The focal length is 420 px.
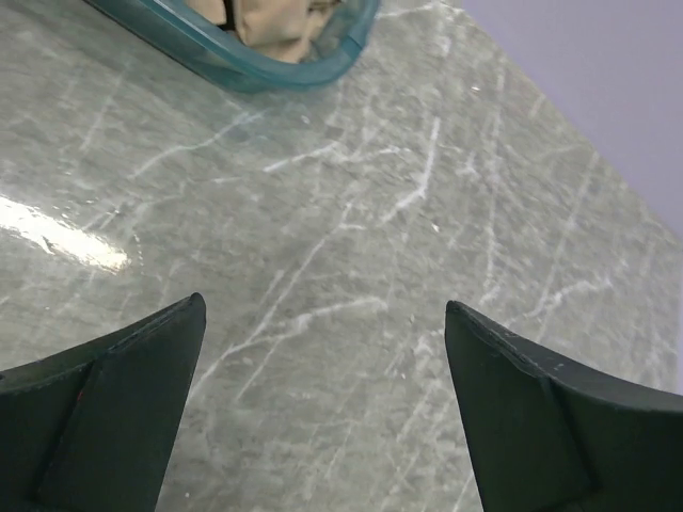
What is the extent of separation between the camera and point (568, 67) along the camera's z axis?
1.795 feet

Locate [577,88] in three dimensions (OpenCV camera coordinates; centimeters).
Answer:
(32.8, -23.6, 57.0)

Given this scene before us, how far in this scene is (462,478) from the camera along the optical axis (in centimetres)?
42.4

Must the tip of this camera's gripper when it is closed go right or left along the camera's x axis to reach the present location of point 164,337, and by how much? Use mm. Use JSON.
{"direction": "left", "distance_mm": 43}

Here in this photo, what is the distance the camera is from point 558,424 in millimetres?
72

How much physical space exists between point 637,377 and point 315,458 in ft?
1.876

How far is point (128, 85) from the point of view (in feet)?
0.980

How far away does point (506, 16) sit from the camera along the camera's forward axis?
1.684 ft

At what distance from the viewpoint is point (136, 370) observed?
101 mm

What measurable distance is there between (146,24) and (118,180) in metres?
0.112

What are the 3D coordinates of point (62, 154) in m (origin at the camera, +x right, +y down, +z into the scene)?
(-0.183, -0.069, 0.272)

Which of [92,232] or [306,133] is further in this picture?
[306,133]

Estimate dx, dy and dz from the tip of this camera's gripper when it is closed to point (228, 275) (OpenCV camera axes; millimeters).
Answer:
(-80, -5, 173)

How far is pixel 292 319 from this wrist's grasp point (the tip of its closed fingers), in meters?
0.202

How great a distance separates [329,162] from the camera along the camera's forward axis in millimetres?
383

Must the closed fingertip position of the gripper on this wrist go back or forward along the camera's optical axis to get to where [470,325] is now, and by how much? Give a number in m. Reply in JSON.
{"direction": "back", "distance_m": 0.028}

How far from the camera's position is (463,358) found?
126 millimetres

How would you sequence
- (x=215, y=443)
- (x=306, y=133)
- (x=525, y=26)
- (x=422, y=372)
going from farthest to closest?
(x=525, y=26) > (x=422, y=372) > (x=306, y=133) > (x=215, y=443)

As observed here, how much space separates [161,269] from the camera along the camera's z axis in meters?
0.297

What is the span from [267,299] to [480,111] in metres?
0.360

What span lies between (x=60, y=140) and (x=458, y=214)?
1.223ft

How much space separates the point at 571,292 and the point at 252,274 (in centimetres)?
45.7

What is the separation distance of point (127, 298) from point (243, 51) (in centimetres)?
17.9

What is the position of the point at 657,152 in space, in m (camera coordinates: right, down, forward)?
(0.481, -0.162, 0.625)

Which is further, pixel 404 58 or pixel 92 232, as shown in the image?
pixel 404 58

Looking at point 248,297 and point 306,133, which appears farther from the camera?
point 306,133

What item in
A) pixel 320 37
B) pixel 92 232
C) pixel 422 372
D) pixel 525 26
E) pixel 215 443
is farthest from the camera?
pixel 525 26
